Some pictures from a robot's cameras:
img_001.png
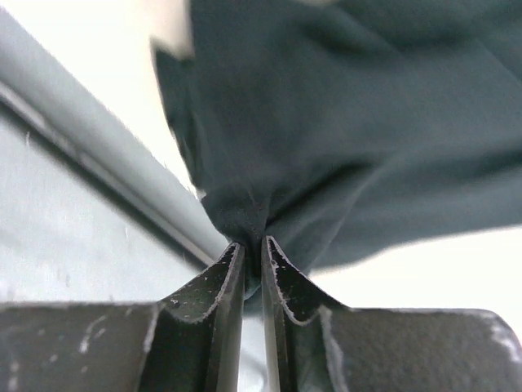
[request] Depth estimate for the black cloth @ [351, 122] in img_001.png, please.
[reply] 164 millimetres.
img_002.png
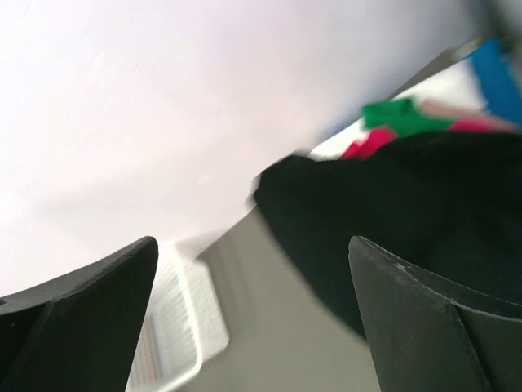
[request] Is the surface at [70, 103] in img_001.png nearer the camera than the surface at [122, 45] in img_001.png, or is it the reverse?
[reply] The surface at [122, 45] in img_001.png.
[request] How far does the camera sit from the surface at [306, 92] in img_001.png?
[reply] 154 millimetres.
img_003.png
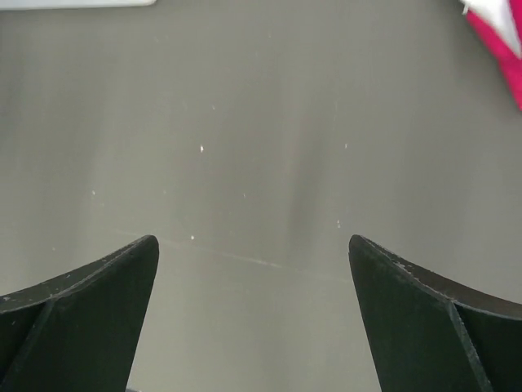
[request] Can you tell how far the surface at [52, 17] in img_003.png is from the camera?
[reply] 446 millimetres.
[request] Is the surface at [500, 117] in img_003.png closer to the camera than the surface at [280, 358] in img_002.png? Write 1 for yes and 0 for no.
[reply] 1
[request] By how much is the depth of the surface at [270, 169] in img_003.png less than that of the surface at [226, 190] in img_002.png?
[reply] 213 millimetres.
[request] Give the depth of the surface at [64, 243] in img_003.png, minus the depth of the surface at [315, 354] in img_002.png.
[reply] -112 millimetres.
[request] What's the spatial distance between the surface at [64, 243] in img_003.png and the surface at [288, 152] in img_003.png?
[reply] 312 millimetres.
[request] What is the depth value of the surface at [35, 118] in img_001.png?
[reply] 157 millimetres.
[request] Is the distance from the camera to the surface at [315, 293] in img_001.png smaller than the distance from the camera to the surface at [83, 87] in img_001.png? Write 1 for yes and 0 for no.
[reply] 1
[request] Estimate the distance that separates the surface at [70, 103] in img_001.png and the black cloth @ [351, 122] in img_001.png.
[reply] 141 millimetres.
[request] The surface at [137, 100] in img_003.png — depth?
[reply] 409 millimetres.
